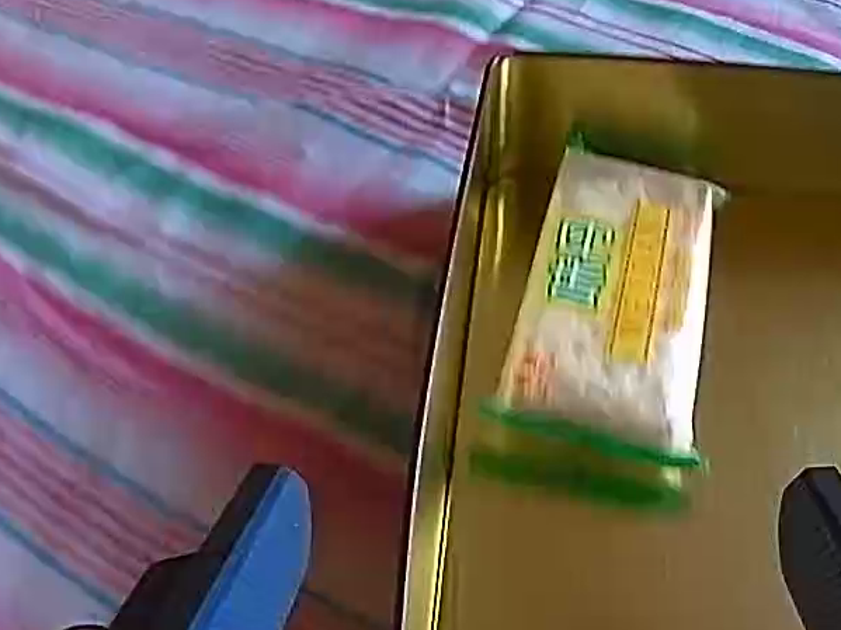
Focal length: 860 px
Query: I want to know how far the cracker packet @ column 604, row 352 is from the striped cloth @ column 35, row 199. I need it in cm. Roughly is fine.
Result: roughly 21cm
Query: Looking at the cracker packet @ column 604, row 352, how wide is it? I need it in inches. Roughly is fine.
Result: roughly 2in
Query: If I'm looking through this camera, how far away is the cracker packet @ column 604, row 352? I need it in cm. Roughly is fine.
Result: roughly 22cm
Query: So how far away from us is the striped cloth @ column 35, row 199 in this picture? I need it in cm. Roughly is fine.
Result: roughly 27cm
